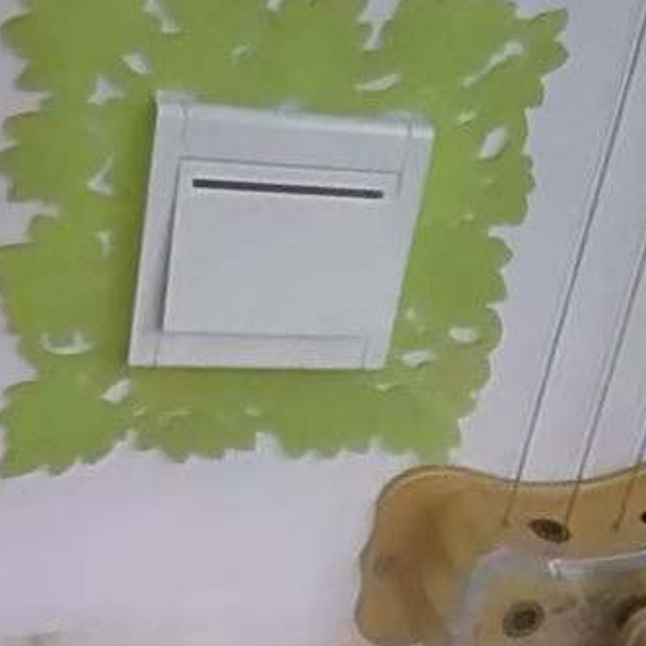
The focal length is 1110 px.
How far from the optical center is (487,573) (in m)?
0.379

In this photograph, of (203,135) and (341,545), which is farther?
(341,545)

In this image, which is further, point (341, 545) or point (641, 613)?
point (341, 545)

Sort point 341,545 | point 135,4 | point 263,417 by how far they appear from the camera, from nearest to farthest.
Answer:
point 135,4 < point 263,417 < point 341,545

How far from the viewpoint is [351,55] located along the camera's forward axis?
323 mm

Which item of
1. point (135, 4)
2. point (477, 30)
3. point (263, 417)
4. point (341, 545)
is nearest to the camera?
point (135, 4)

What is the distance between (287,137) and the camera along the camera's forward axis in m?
0.321

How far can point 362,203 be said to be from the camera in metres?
0.336

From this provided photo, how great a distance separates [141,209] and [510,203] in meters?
0.121

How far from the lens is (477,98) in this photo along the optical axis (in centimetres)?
34.1

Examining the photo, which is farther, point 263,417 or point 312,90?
point 263,417

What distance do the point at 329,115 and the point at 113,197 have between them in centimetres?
6.8

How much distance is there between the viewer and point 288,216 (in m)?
0.331

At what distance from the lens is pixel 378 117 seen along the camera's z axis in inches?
13.00

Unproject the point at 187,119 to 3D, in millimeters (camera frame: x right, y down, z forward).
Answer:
(-39, -58, 311)

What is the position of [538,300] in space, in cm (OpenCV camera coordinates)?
(7.3, -0.8, 38.2)

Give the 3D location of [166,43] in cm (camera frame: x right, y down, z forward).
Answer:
(-4.4, -7.8, 30.5)

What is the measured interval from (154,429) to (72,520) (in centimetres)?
17.7

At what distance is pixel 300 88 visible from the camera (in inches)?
12.70

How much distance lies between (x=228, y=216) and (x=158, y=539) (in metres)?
0.237

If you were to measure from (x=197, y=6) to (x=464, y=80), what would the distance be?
0.086 metres

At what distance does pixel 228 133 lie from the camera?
31.6 cm
